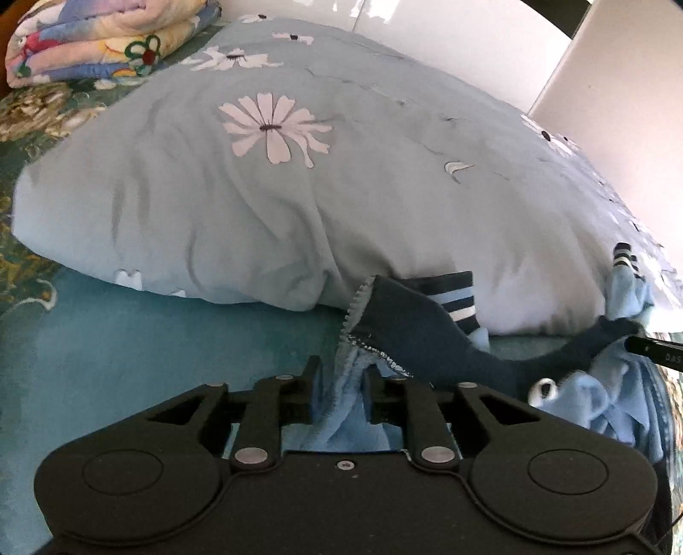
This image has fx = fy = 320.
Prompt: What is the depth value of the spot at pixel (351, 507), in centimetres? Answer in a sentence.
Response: In camera coordinates, the spot at pixel (351, 507) has a depth of 4.6 centimetres.

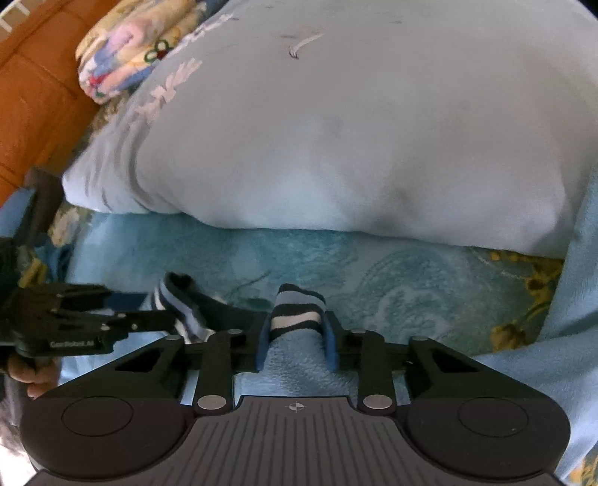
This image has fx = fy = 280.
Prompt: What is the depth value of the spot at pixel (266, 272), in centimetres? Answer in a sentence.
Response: In camera coordinates, the spot at pixel (266, 272) has a depth of 21.6 centimetres.

